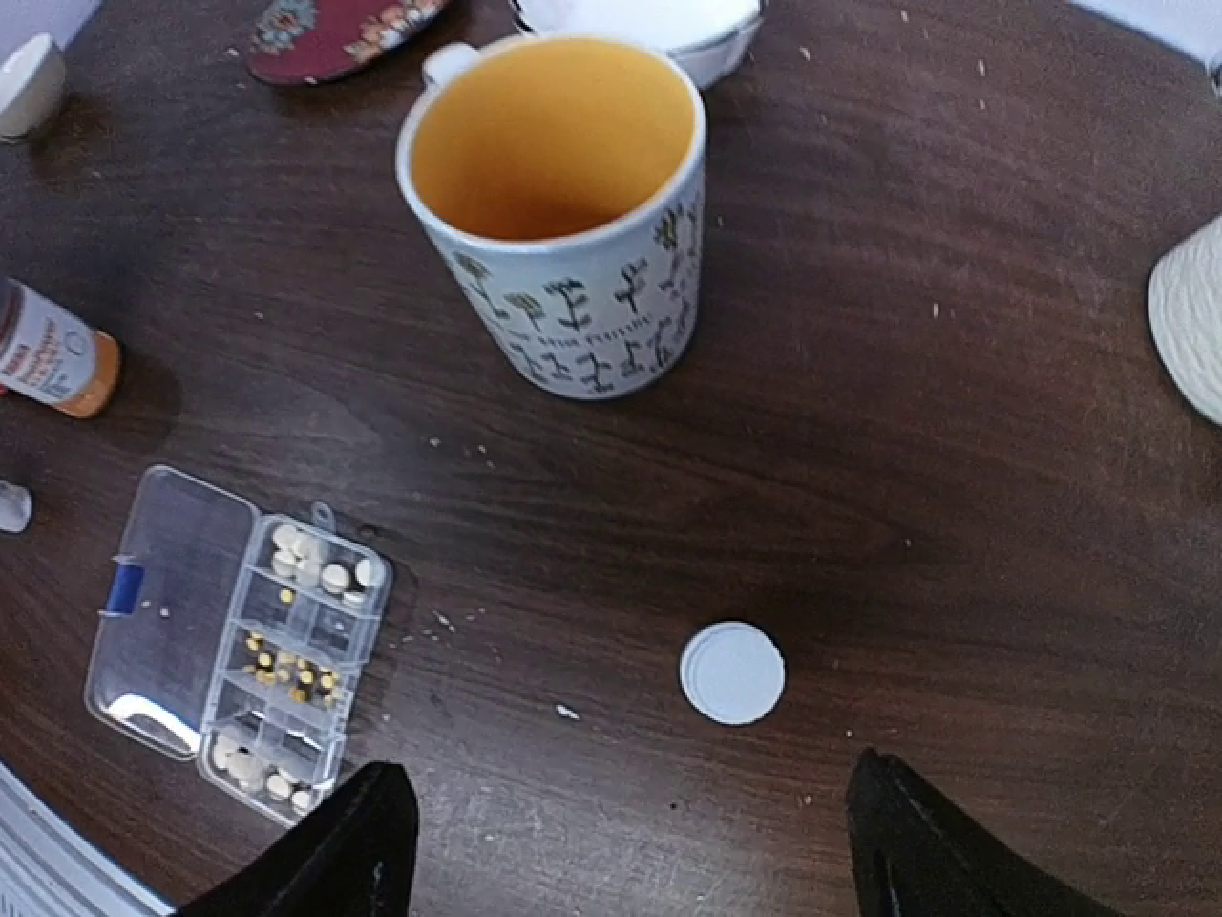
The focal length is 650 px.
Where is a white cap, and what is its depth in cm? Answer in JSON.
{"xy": [732, 669], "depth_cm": 18.2}
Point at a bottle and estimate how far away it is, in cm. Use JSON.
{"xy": [58, 362], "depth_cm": 24.9}
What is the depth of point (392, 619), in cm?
25.2
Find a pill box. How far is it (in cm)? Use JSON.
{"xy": [226, 658], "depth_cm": 24.5}
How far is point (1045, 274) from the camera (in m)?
0.265
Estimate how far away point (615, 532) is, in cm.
25.4
